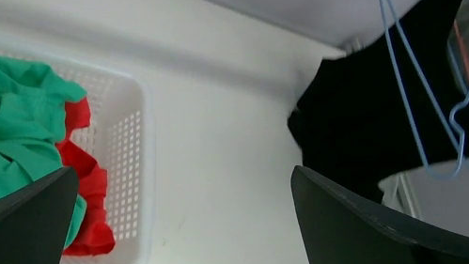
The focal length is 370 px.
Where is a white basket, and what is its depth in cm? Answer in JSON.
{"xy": [119, 137], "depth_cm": 50.7}
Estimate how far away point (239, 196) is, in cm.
63.2
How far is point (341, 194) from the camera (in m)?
0.108
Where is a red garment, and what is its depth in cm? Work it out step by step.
Position in the image: (94, 240)
Opposite edges: (79, 103), (90, 255)
Size in pixels = sqrt((90 - 79)^2 + (255 - 103)^2) = 152 px
Real size ≈ 18.9 cm
Depth = focal length * real size / size in pixels = 370 * 18.9 / 152 = 46.0 cm
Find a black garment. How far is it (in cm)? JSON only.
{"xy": [349, 126], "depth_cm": 69.4}
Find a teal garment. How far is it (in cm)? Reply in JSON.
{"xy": [8, 100], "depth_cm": 37.3}
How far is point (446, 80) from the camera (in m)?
0.545
